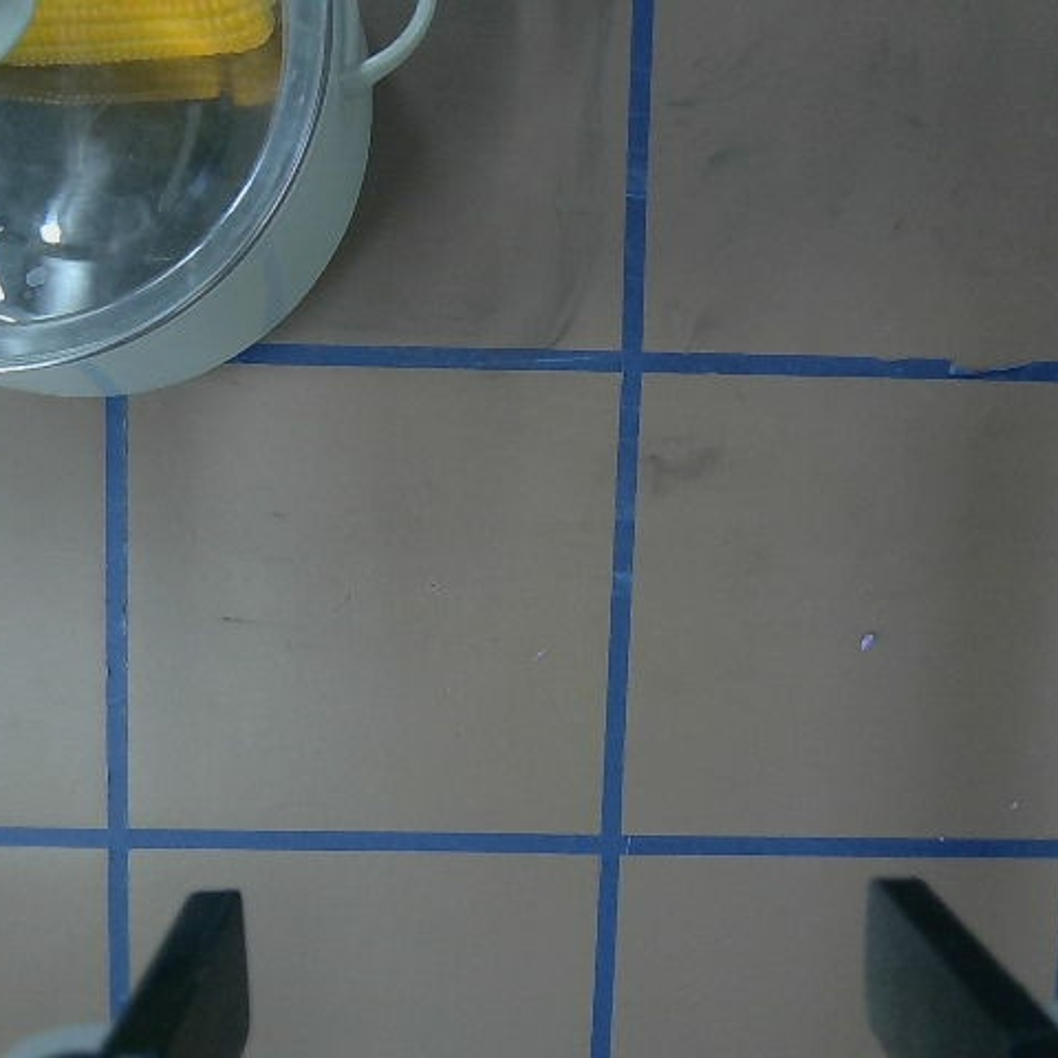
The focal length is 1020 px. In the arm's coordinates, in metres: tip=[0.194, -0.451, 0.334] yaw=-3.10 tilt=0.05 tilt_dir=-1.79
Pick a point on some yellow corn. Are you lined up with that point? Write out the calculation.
Yellow corn: at (73, 31)
Spot straight below the gripper: (492, 615)
Offset right in the picture ≈ -0.157 m
Offset up in the picture ≈ 0.238 m
Picture right, in the arm's axes = (cos(yaw), sin(yaw)) = (cos(-3.10), sin(-3.10)) = (-0.999, -0.042)
Picture up, in the arm's axes = (-sin(yaw), cos(yaw)) = (0.042, -0.999)
Move = offset right × picture right + offset up × picture up = -0.157 × (-0.999, -0.042) + 0.238 × (0.042, -0.999) = (0.167, -0.231) m
New position = tip + move = (0.194, -0.451) + (0.167, -0.231) = (0.361, -0.682) m
Distance to move = √(0.167² + (-0.231)²) = 0.285 m
Lined up (within 0.02 m)? 0.285 ≥ 0.02, so no
